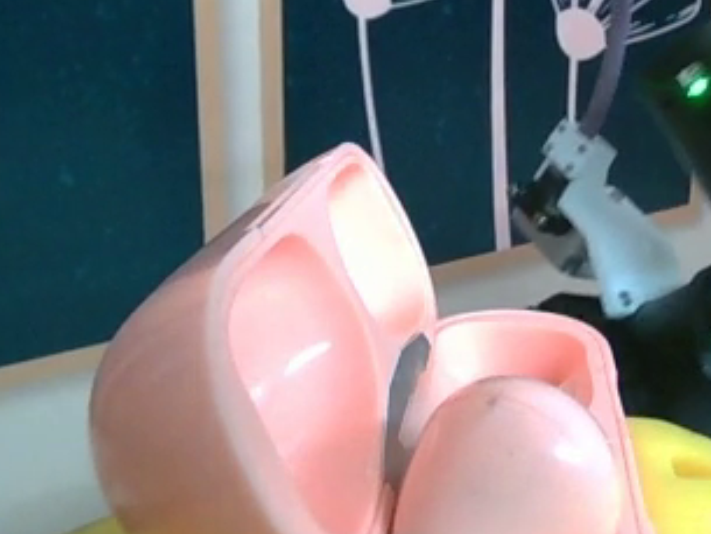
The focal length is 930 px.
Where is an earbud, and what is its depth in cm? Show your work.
Location: (511, 497)
Edge pixels: (395, 511), (619, 522)
Span in pixels = √((619 - 395)² + (522 - 511)²) = 224 px
Real span ≈ 1.5 cm
Depth = focal length × real span / span in pixels = 930 × 1.5 / 224 = 6.2 cm
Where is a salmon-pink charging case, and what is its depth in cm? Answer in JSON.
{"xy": [243, 388], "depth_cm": 5.6}
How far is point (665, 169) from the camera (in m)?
0.65
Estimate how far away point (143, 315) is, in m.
0.06
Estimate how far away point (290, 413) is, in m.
0.06
